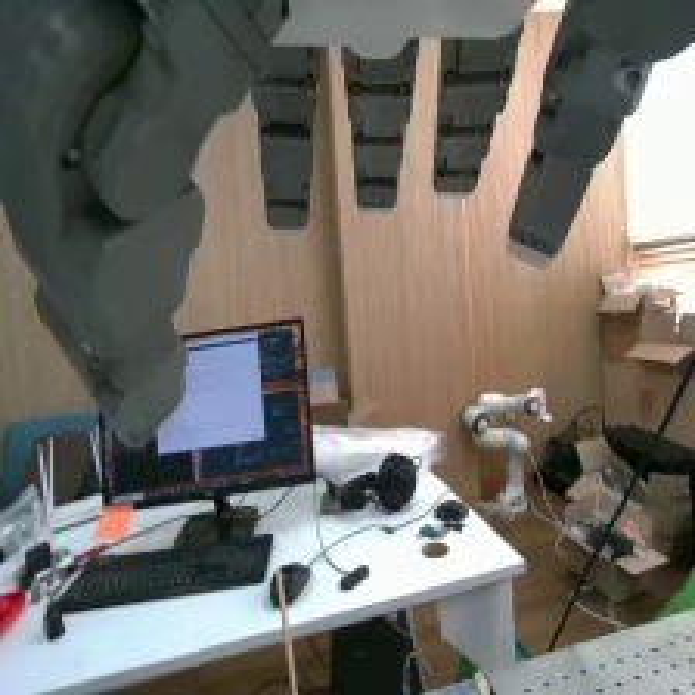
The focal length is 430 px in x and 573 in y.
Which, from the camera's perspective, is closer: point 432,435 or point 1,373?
point 432,435

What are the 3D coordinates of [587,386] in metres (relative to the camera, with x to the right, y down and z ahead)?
(1.696, 0.218, 3.039)

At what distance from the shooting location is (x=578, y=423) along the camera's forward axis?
3.027 metres

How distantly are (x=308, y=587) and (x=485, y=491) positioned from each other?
2.318 meters

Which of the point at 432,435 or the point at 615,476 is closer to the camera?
the point at 432,435

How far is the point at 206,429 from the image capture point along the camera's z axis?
109.1 centimetres

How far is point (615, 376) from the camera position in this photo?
2982 mm

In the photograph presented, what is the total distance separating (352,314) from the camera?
253.2cm

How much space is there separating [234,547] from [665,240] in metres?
3.106

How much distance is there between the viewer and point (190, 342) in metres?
1.109

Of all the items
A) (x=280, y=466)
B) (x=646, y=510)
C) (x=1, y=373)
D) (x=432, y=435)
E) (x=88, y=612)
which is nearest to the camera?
(x=88, y=612)

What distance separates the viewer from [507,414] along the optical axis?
9.070ft

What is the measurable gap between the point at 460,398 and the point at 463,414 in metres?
0.078

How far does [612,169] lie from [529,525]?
6.531 feet

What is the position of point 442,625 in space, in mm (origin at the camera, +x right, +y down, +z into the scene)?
(186, 435, 874)

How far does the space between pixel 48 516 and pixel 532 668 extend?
4.128 ft

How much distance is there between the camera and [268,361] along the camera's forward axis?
110.7cm

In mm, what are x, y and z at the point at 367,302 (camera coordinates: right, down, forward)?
(94, -196, 2555)

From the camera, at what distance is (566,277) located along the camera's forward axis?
2.963 meters

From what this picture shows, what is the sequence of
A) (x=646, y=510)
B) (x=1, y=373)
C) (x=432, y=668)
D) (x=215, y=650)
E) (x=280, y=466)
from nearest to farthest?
(x=215, y=650), (x=280, y=466), (x=432, y=668), (x=646, y=510), (x=1, y=373)

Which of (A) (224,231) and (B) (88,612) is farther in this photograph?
(A) (224,231)

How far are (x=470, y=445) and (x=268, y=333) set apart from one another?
1992 millimetres

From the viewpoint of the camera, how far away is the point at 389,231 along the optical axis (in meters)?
2.587
